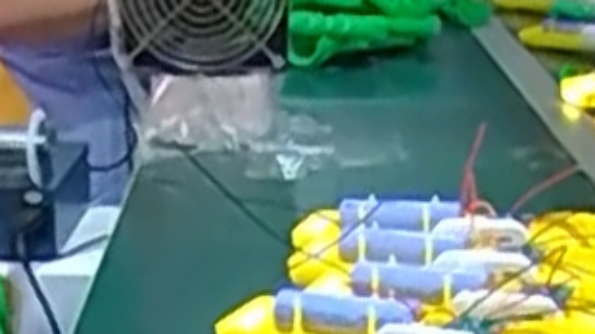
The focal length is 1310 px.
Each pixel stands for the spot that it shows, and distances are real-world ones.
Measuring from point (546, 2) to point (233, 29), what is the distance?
64.9cm

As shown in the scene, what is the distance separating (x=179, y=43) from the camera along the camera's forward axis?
906 millimetres

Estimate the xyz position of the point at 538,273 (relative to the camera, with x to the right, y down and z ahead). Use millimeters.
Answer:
(109, 48, 588)

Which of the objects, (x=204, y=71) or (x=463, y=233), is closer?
(x=463, y=233)

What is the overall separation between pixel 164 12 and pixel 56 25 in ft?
2.294

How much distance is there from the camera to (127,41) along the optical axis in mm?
907

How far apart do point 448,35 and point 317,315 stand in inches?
32.37

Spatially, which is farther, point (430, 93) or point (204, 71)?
point (430, 93)

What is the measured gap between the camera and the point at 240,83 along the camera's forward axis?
2.998 feet

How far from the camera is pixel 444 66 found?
49.54 inches

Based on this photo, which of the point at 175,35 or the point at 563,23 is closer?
the point at 175,35

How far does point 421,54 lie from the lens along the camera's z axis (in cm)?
128.6

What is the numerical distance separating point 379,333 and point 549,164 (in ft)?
1.191

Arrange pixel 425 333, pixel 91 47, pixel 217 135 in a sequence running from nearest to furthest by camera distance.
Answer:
pixel 425 333
pixel 217 135
pixel 91 47

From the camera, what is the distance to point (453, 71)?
1.231 meters

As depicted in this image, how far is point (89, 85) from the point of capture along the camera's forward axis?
157.3 centimetres

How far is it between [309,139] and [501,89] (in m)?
0.244

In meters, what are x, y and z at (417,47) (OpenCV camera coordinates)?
(0.117, -0.117, 1.278)

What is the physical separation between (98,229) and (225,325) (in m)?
0.784

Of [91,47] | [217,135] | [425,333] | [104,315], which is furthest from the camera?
[91,47]

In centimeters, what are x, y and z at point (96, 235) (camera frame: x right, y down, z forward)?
(-19.9, 6.8, 133.6)

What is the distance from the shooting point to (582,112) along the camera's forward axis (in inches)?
39.47

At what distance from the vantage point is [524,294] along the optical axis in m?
0.556
